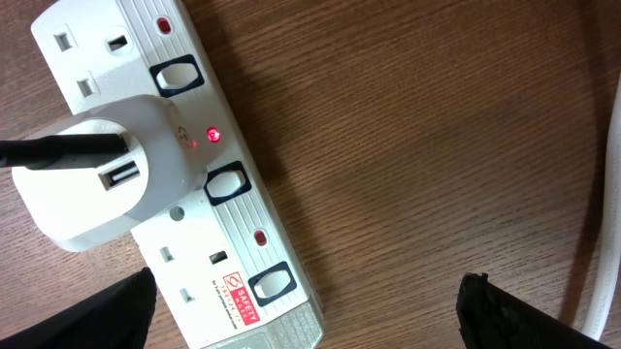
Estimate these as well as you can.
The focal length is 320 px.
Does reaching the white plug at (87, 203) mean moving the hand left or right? My answer: left.
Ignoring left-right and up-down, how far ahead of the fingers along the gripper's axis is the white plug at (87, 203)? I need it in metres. Roughly 0.027 m ahead of the tips.
